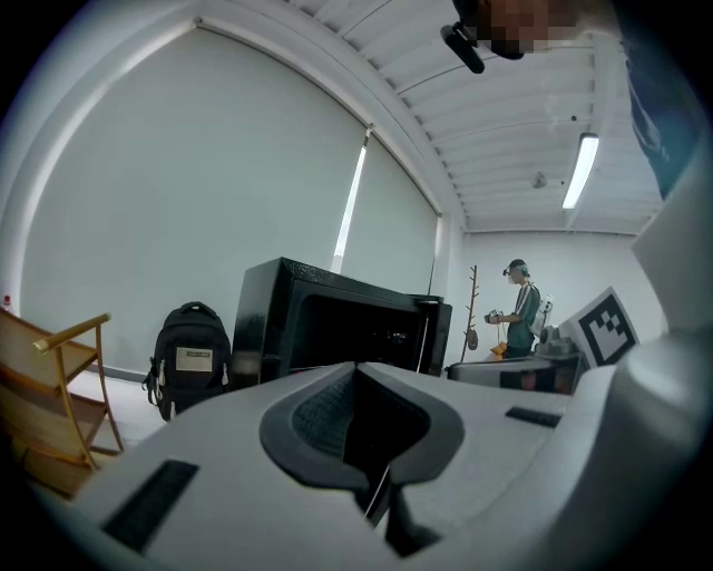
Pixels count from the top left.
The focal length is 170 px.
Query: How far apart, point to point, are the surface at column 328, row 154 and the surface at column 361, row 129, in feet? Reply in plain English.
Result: It comes to 2 feet.
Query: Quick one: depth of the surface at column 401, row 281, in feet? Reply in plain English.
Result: Somewhere near 6 feet.
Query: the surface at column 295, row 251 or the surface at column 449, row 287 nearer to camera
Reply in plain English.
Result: The surface at column 295, row 251.
